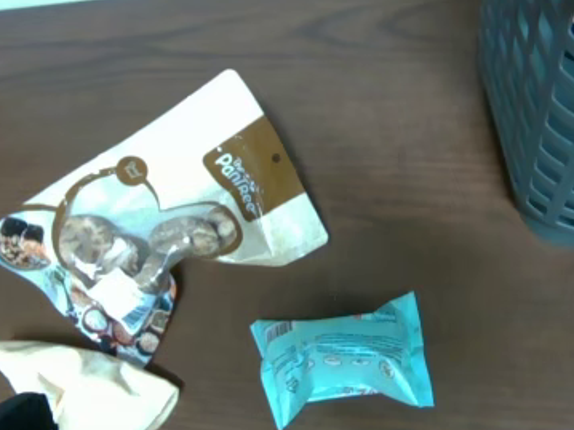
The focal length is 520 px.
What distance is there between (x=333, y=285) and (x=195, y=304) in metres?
0.11

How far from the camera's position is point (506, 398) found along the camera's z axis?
0.35 m

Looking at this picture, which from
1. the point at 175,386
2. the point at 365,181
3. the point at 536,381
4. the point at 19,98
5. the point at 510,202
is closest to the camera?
the point at 536,381

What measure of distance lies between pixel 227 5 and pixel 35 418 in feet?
1.98

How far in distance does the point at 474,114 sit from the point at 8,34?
1.876 feet

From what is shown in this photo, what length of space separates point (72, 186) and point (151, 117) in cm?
17.0

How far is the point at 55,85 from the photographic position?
601 mm

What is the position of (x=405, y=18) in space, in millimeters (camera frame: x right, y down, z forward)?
(127, -209, 560)

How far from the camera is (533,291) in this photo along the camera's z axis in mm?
383

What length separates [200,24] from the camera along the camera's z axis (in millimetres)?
611

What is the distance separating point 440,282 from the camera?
39.9 centimetres

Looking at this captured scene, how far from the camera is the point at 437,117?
483mm

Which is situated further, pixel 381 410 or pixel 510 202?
pixel 510 202

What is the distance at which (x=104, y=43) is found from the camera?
62.3 cm

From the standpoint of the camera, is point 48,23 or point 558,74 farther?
point 48,23

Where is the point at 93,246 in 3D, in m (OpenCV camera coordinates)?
(-0.145, 0.024, 0.393)

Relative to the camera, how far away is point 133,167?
1.335 feet

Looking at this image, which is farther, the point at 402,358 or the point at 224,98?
the point at 224,98

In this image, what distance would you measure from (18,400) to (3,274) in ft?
1.46

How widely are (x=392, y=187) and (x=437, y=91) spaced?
11.8cm

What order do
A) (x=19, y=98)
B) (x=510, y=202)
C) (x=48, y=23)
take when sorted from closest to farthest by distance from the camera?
(x=510, y=202)
(x=19, y=98)
(x=48, y=23)

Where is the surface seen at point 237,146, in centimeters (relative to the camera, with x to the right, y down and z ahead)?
(-3.9, -5.5, 42.2)

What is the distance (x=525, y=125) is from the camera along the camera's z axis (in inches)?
13.39
